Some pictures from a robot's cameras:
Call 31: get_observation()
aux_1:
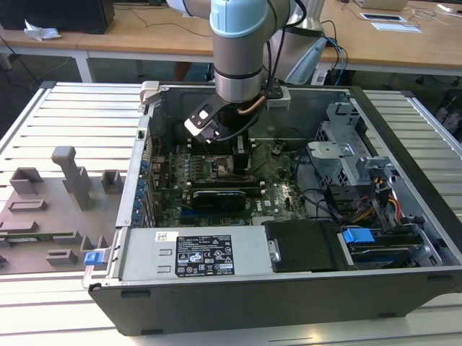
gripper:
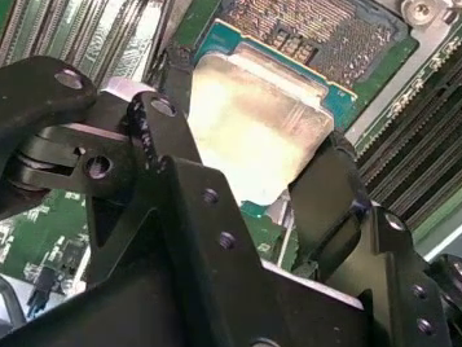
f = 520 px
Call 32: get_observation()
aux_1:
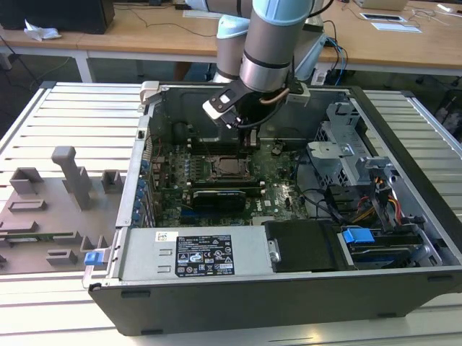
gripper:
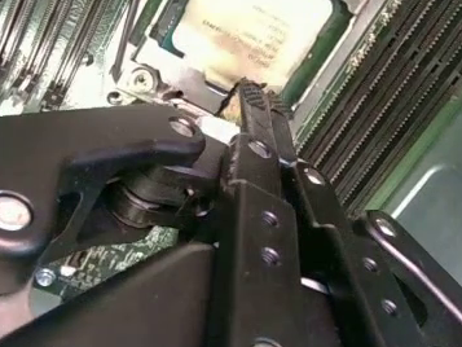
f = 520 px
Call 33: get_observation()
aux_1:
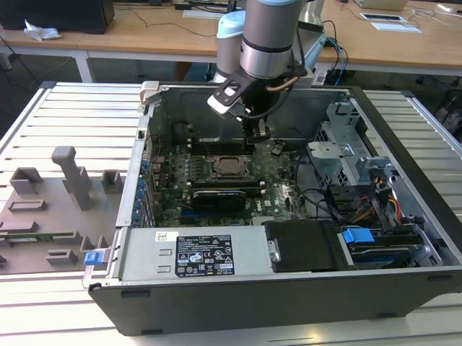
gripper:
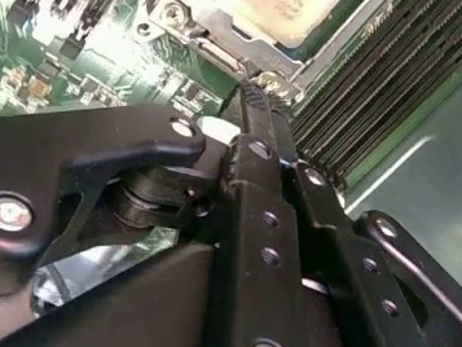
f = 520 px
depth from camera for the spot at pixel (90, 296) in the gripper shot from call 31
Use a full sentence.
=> The spot at pixel (90, 296) in the gripper shot from call 31 appears at a camera distance of 6.8cm.
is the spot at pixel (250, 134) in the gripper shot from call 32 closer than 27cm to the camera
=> Yes.
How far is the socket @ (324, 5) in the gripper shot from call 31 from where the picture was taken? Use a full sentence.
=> The depth of the socket @ (324, 5) in the gripper shot from call 31 is 14.4cm.
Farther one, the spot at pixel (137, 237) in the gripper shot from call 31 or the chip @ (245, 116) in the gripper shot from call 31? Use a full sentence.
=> Of the pair the spot at pixel (137, 237) in the gripper shot from call 31 and the chip @ (245, 116) in the gripper shot from call 31, the one farther out is the chip @ (245, 116) in the gripper shot from call 31.
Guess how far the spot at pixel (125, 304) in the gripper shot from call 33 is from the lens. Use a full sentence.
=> The z-distance from the camera to the spot at pixel (125, 304) in the gripper shot from call 33 is 7.0cm.
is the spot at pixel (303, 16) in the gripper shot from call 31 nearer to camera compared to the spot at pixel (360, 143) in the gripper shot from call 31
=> Yes.
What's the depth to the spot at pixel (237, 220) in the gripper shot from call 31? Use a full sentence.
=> Along the camera's viewing axis, the spot at pixel (237, 220) in the gripper shot from call 31 is 8.4cm out.
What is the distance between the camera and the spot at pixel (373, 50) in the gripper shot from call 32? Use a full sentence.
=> The range from the camera to the spot at pixel (373, 50) in the gripper shot from call 32 is 18.2cm.
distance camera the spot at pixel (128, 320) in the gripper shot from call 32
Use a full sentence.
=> The spot at pixel (128, 320) in the gripper shot from call 32 sits 6.8cm from the camera.
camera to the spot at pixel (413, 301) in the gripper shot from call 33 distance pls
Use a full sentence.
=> The estimated depth of the spot at pixel (413, 301) in the gripper shot from call 33 from the camera is 10.7cm.
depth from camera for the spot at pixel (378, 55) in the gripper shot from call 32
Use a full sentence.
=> From where the picture was taken, the spot at pixel (378, 55) in the gripper shot from call 32 is about 18.3cm away.
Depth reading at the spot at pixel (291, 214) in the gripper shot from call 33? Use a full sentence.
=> The spot at pixel (291, 214) in the gripper shot from call 33 has a depth from the camera of 10.0cm.
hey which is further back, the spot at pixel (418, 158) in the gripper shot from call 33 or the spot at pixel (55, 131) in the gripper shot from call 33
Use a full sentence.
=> Of the spot at pixel (418, 158) in the gripper shot from call 33 and the spot at pixel (55, 131) in the gripper shot from call 33, the one farther from the camera is the spot at pixel (418, 158) in the gripper shot from call 33.
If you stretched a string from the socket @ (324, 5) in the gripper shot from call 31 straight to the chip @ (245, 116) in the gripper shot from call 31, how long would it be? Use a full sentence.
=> The straight-line distance between the socket @ (324, 5) in the gripper shot from call 31 and the chip @ (245, 116) in the gripper shot from call 31 is 3.9cm.
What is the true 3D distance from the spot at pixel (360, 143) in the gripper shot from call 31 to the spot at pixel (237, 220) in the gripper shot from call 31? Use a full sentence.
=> Going straight from the spot at pixel (360, 143) in the gripper shot from call 31 to the spot at pixel (237, 220) in the gripper shot from call 31 covers 10.3cm.
